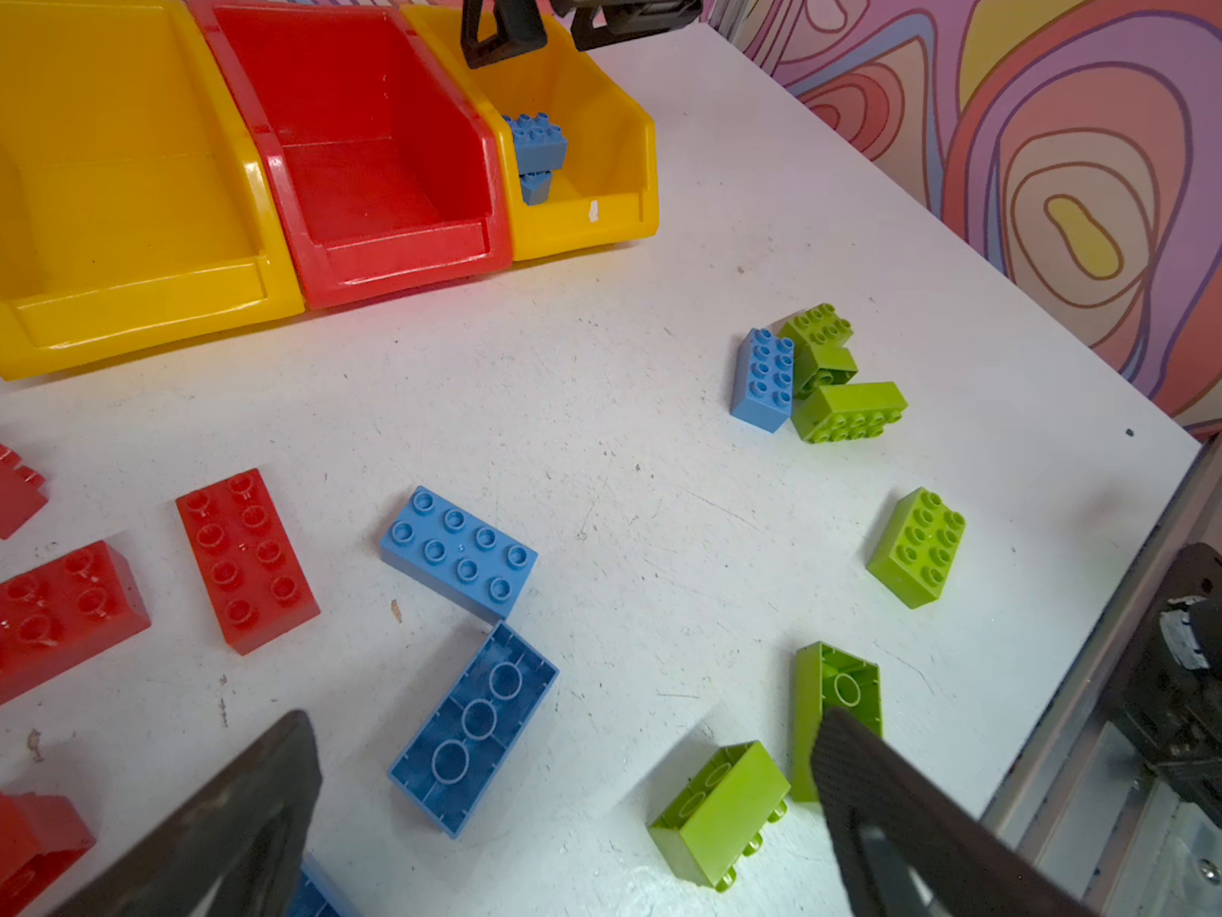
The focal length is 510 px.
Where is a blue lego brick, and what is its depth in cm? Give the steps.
Position in the image: (446, 769)
Edge pixels: (441, 703), (508, 753)
Size in pixels = √((508 − 441)² + (753 − 703)²) = 84 px
Actual size ≈ 3.2 cm
Distance = focal length × actual size / size in pixels = 510 × 3.2 / 84 = 19.4 cm
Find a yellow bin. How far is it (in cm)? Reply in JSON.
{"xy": [79, 196], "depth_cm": 29.3}
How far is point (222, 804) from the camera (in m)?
0.07
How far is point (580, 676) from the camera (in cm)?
23.3
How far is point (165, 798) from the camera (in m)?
0.18
